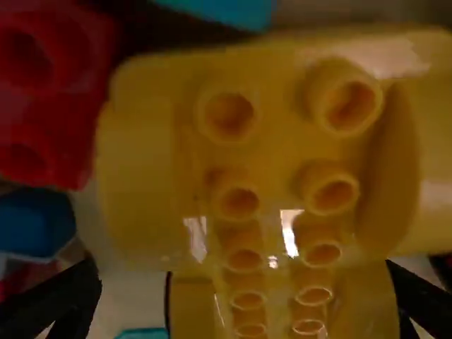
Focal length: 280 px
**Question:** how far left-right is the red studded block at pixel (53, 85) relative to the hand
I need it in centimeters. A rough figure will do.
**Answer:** left: 3 cm

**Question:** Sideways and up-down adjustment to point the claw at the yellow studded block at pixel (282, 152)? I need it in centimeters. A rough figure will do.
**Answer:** right: 1 cm / up: 5 cm

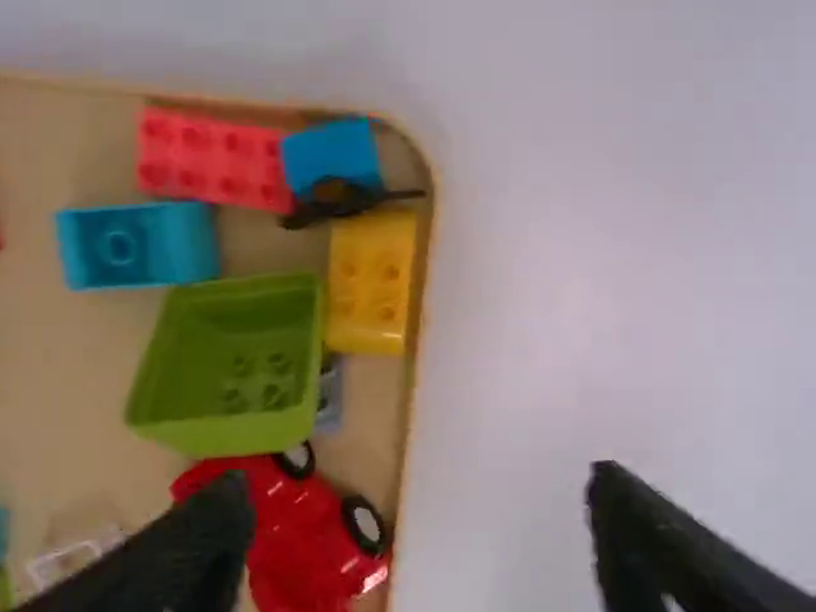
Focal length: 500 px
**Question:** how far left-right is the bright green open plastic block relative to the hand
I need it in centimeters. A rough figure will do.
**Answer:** left: 7 cm

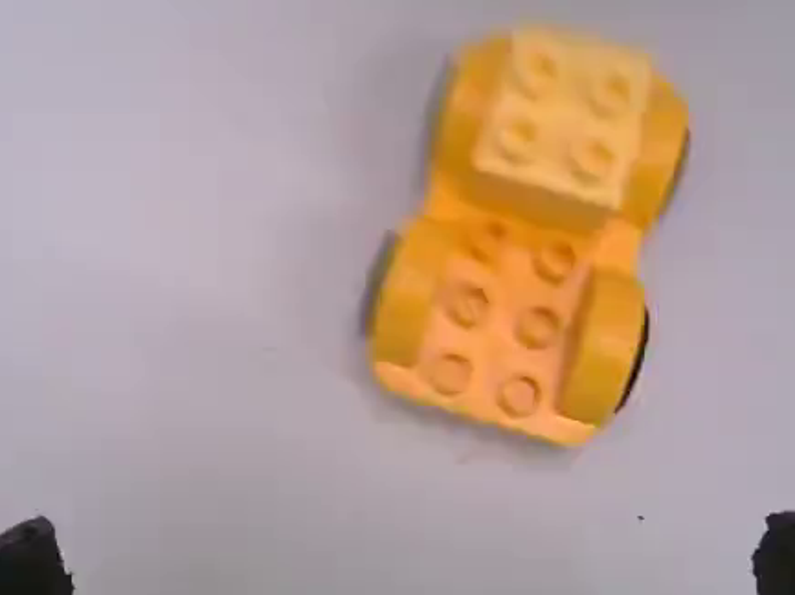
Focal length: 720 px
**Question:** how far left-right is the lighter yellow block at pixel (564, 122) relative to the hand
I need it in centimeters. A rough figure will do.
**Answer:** right: 3 cm

